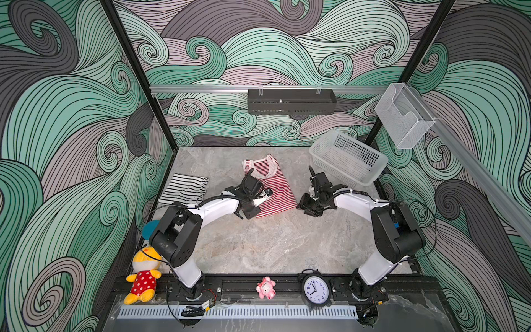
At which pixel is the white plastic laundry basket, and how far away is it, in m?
(351, 159), 1.167 m
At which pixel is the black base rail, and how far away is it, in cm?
(215, 288), 74.7 cm
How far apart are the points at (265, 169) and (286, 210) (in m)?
0.274
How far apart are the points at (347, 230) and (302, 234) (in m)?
0.204
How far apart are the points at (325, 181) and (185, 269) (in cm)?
55.1
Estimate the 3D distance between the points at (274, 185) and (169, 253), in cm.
64.1
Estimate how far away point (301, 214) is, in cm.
94.6
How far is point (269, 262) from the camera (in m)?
0.817
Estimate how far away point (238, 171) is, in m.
1.123
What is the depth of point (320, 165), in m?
1.096
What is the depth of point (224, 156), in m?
1.198
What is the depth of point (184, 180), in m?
1.071
